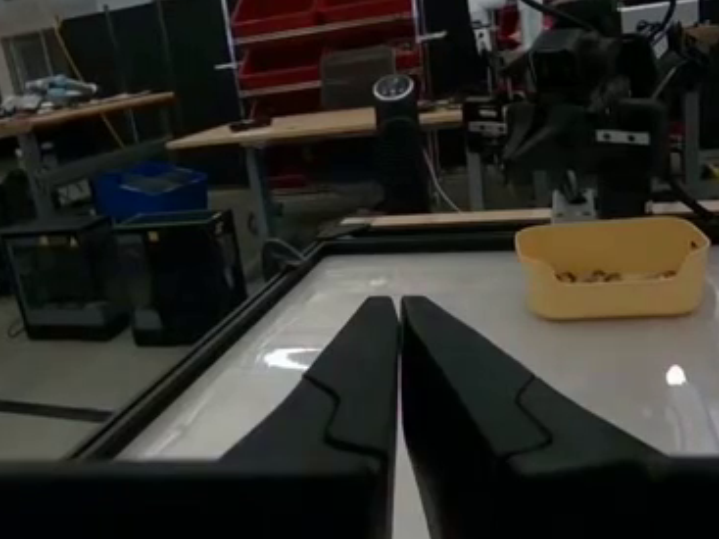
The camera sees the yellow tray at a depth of 589 millimetres.
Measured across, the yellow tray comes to 142 millimetres.
